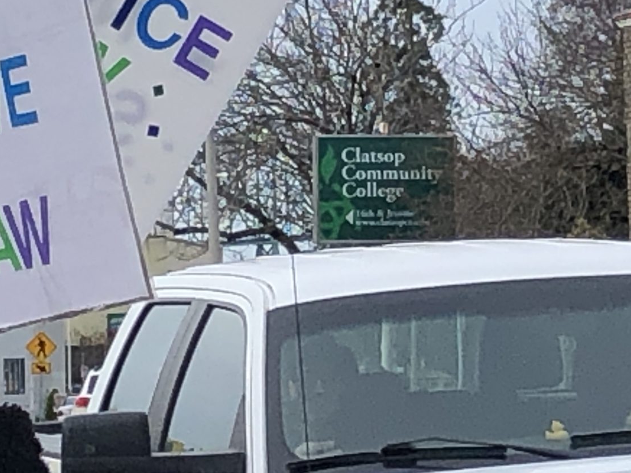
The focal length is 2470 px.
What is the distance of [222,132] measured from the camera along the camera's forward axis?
41411mm

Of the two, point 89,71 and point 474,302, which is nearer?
point 89,71

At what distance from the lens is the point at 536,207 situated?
4356 cm

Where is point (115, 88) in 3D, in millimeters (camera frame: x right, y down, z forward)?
(-455, -337, 5653)

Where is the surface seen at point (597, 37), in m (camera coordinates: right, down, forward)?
(5.98, -4.22, 52.24)

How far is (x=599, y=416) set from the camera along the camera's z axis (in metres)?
6.09

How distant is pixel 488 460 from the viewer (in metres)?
5.91

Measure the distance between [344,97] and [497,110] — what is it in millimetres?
5708

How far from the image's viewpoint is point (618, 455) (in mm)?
5871

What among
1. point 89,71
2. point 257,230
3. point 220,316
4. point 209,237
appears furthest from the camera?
point 257,230

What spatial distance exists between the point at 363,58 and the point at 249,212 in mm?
3489

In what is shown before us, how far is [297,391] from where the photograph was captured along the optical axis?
634 centimetres

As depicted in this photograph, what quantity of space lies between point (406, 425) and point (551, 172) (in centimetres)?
3935

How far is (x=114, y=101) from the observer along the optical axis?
5.67 metres

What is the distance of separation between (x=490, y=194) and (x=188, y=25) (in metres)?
36.8

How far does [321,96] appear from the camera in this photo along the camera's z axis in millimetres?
42776

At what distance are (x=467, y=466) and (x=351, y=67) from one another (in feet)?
123

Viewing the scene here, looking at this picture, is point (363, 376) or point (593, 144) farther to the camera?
point (593, 144)

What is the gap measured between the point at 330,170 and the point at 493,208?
27.8ft

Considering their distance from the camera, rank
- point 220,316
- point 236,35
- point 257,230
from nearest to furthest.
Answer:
point 236,35
point 220,316
point 257,230

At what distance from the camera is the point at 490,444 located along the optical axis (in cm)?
599

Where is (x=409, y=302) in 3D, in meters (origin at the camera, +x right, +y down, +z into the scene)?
(0.25, 0.18, 6.56)

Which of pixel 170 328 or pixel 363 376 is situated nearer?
pixel 363 376
